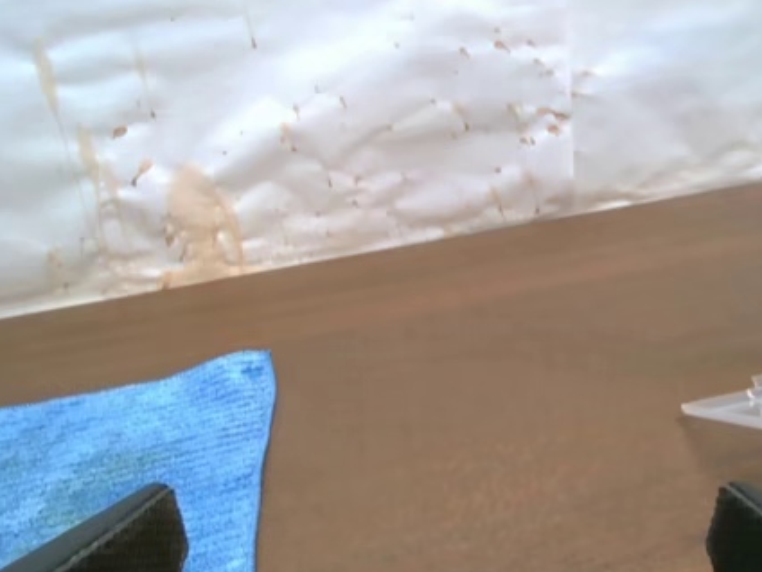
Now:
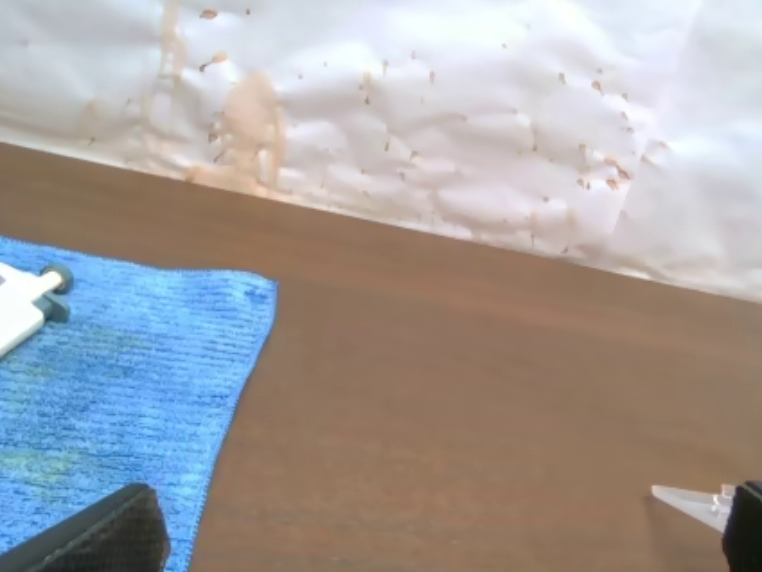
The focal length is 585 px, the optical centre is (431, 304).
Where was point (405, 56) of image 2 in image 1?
[310, 94]
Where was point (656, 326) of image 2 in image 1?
[647, 247]
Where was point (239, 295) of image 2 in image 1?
[237, 376]
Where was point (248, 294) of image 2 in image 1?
[245, 371]
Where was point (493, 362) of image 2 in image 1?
[495, 345]
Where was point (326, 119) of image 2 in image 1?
[264, 181]
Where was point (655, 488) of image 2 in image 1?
[685, 406]
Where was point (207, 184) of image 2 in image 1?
[182, 284]
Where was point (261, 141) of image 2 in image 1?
[214, 225]
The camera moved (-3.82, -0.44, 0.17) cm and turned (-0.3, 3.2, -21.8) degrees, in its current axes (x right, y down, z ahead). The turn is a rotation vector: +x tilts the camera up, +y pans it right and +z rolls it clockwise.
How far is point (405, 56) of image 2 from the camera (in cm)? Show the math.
Match in image 1: (310, 94)
Lens distortion: small
With the camera's turn undone = (310, 94) rotated by (0.3, -3.2, 21.8) degrees = (365, 52)
Disparity in x = 365 − 405 = -40 px
Pixels from centre = 365 − 431 = -66 px
Depth = (focal length × move right − pixels from centre × move ahead) / disparity = (585 × (-3.82) − (-66) × 0.17) / (-40) = (-2234.7 − (-11.22)) / (-40) = -2223.48 / (-40) = 55.6 cm
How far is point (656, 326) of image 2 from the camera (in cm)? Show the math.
Match in image 1: (647, 247)
Lens distortion: small
With the camera's turn undone = (647, 247) rotated by (0.3, -3.2, 21.8) degrees = (617, 322)
Disparity in x = 617 − 656 = -39 px
Pixels from centre = 617 − 431 = 186 px
Depth = (focal length × move right − pixels from centre × move ahead) / disparity = (585 × (-3.82) − 186 × 0.17) / (-39) = (-2234.7 − 31.62) / (-39) = -2266.32 / (-39) = 58.1 cm
